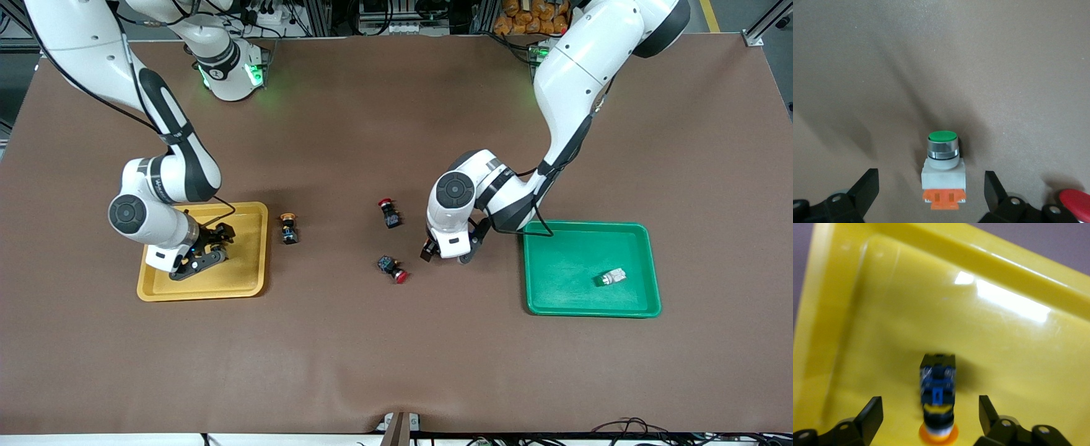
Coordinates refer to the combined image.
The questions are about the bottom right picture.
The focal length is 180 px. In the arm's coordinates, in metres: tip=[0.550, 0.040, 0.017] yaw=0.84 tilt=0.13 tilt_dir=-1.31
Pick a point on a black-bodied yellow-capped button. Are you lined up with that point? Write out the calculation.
Black-bodied yellow-capped button: pixel (937, 402)
Going straight down, the gripper lands at: (930, 400)
Gap right in the image ≈ 0.009 m
Gap up in the image ≈ 0.008 m
Image right, in the arm's axes = (cos(yaw), sin(yaw)) = (cos(0.84), sin(0.84)) = (0.667, 0.745)
Image up, in the arm's axes = (-sin(yaw), cos(yaw)) = (-0.745, 0.667)
Move = gap right × image right + gap up × image up = 0.009 × (0.667, 0.745) + 0.008 × (-0.745, 0.667) = (0.000, 0.012) m
Target = tip + move = (0.550, 0.040) + (0.000, 0.012) = (0.550, 0.052) m
Distance to move = √(0.000² + 0.012²) = 0.012 m
Lined up (within 0.02 m)? 0.012 < 0.02, so yes
